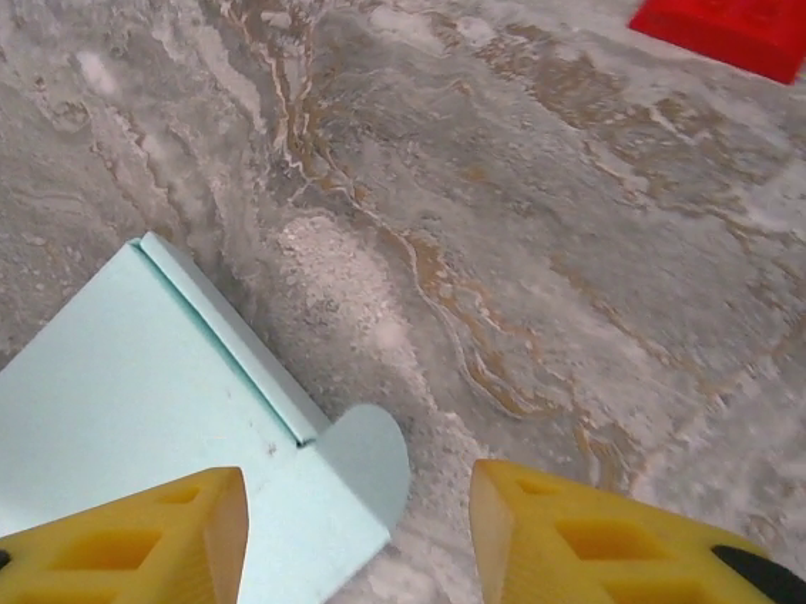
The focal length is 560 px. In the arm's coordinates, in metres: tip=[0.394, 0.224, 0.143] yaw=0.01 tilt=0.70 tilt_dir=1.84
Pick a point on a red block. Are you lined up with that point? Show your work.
Red block: at (732, 6)
Where the gripper would land if lowered vertically: (428, 445)
Error right in the image: about 0.121 m
Error up in the image: about 0.153 m
Image right, in the arm's axes = (cos(yaw), sin(yaw)) = (cos(0.01), sin(0.01)) = (1.000, 0.010)
Image up, in the arm's axes = (-sin(yaw), cos(yaw)) = (-0.010, 1.000)
Move = error right * image right + error up * image up = 0.121 * (1.000, 0.010) + 0.153 * (-0.010, 1.000) = (0.119, 0.154) m
Goal = tip + move = (0.394, 0.224) + (0.119, 0.154) = (0.513, 0.378) m
Length of the move = sqrt(0.119^2 + 0.154^2) = 0.195 m
Lined up (within 0.02 m)? 0.195 >= 0.02, so no
